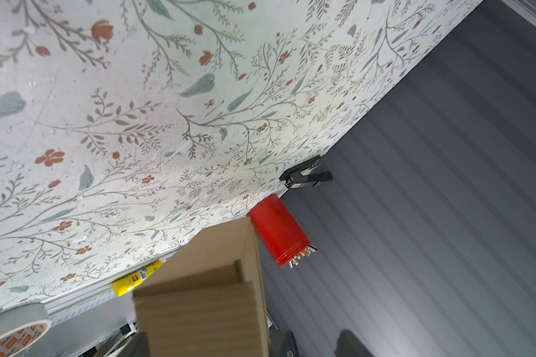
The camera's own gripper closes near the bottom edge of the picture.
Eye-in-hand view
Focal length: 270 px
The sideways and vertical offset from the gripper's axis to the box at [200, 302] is 1.7 centimeters to the left and 0.0 centimeters up.
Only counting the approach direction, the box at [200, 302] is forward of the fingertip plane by 1.8 centimeters.
